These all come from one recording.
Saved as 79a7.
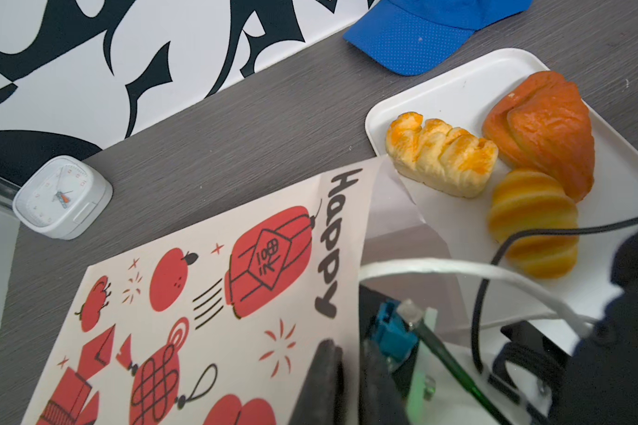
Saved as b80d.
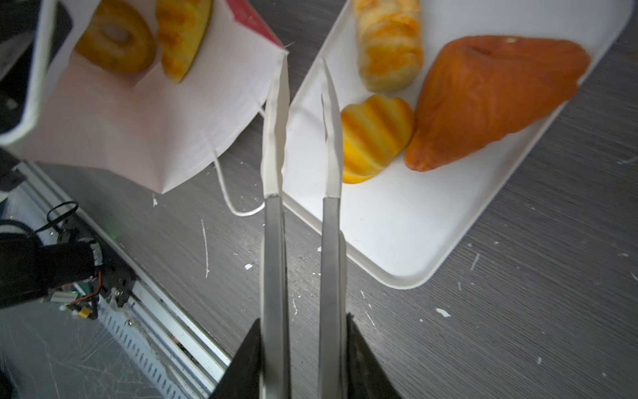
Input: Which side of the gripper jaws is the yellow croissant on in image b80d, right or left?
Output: Left
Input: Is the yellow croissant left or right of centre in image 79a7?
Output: Right
